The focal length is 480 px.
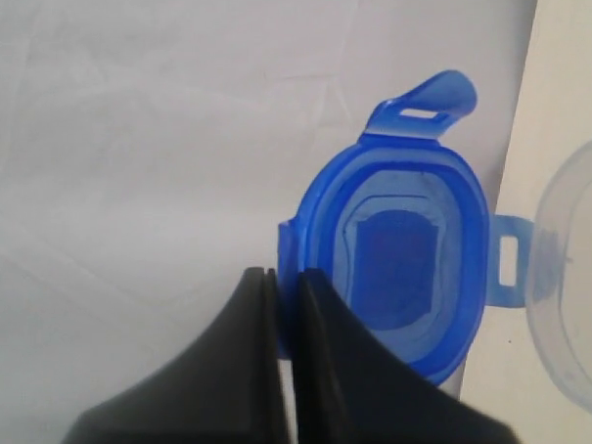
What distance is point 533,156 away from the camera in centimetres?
43.5

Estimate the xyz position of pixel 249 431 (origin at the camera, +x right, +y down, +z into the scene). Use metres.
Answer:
(-0.005, 0.022, 0.053)

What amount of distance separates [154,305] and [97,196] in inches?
4.46

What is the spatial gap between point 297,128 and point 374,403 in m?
0.40

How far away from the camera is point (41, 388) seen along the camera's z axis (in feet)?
1.48

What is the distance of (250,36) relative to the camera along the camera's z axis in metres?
0.43

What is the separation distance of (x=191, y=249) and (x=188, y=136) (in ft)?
0.35

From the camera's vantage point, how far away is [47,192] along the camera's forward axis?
426 mm

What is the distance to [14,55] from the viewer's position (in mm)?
406

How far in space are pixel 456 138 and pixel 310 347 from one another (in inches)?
17.02

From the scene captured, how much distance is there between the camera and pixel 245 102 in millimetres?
438

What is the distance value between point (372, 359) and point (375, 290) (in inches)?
3.34

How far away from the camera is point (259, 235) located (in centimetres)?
45.9

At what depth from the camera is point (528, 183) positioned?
43.9 centimetres

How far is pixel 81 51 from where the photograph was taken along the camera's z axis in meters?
0.41

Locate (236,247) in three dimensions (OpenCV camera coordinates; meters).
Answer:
(-0.057, 0.025, 0.458)

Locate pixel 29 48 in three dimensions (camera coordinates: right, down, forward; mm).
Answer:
(-227, -148, 406)

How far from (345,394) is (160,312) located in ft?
1.37
